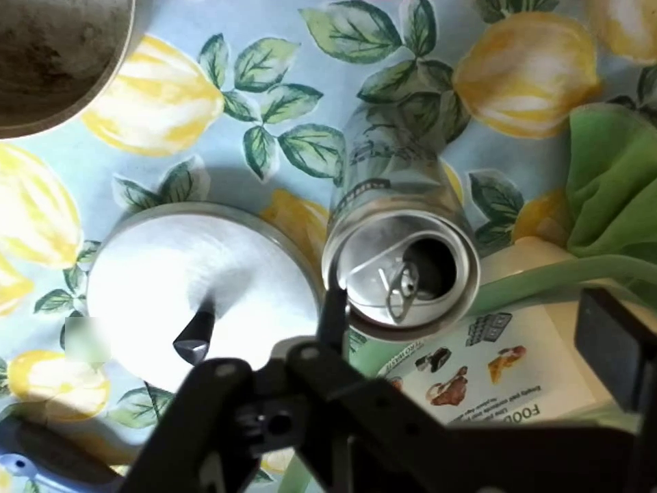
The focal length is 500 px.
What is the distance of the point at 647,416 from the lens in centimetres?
8.4

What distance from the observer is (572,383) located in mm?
198

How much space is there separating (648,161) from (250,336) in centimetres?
26.9

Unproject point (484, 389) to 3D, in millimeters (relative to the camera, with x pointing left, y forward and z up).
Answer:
(-71, 223, -65)

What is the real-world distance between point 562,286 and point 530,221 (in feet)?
0.253

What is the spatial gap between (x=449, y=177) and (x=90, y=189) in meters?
0.224

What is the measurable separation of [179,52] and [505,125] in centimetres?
19.0

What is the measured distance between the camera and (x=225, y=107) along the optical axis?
0.979 feet

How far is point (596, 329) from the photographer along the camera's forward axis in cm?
14.3

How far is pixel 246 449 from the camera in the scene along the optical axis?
0.377ft

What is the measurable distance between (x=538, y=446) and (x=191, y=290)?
0.275m

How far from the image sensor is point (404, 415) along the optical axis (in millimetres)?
89

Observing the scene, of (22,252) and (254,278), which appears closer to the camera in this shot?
(254,278)

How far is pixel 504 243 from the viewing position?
0.328 meters

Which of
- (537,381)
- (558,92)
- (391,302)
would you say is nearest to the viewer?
(391,302)

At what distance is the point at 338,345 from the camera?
12.8 cm

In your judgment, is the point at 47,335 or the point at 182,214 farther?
the point at 47,335

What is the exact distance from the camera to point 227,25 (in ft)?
0.911

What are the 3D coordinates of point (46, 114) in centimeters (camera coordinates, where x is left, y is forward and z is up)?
(14.0, 26.6, 6.6)

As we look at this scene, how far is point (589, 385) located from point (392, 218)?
4.37 inches

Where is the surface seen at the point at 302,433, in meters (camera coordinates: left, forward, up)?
(0.006, 0.118, -0.044)

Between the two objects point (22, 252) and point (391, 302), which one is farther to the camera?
point (22, 252)

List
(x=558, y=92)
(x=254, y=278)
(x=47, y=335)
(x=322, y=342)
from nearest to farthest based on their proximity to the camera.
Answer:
(x=322, y=342), (x=558, y=92), (x=254, y=278), (x=47, y=335)
